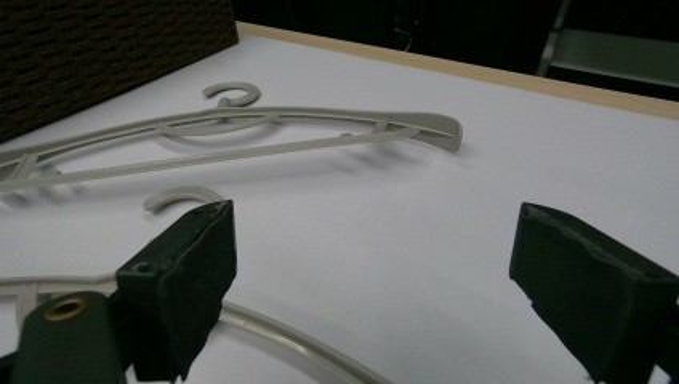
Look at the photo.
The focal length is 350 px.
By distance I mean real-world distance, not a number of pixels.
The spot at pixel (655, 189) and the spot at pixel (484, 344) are 19.1 cm apart.
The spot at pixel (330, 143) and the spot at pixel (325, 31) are 138.0 cm apart.
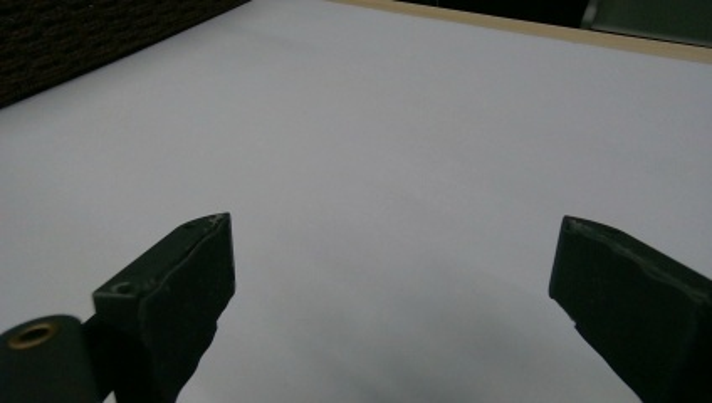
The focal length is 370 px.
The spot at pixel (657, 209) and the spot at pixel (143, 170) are 32.4 cm apart.
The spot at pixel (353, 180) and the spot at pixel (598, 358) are 15.5 cm apart.
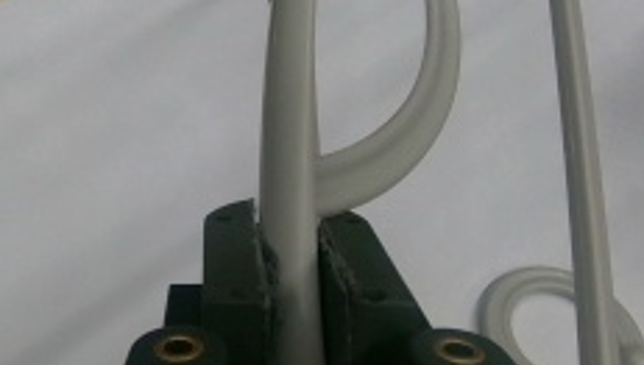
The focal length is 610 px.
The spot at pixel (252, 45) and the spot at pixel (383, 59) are 7.3 cm apart.
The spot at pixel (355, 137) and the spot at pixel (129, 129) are 11.4 cm apart.
